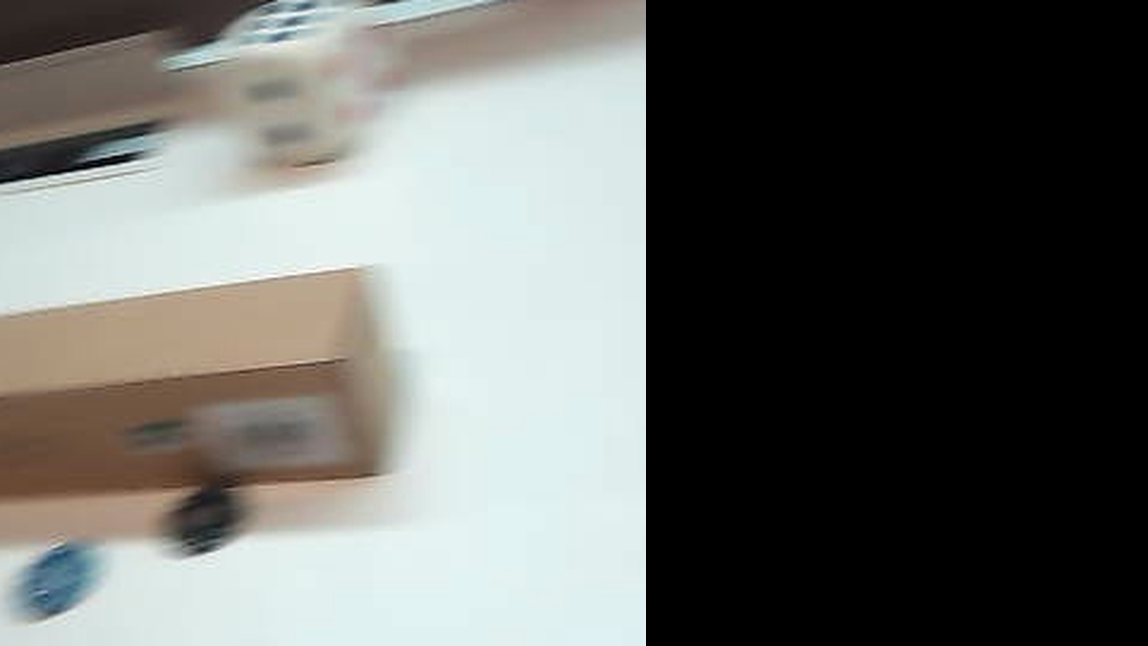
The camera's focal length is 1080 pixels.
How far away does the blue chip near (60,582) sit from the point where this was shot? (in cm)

48.3 cm

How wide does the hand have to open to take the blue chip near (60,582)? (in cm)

4.3 cm

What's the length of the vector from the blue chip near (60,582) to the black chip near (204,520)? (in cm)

6.9 cm

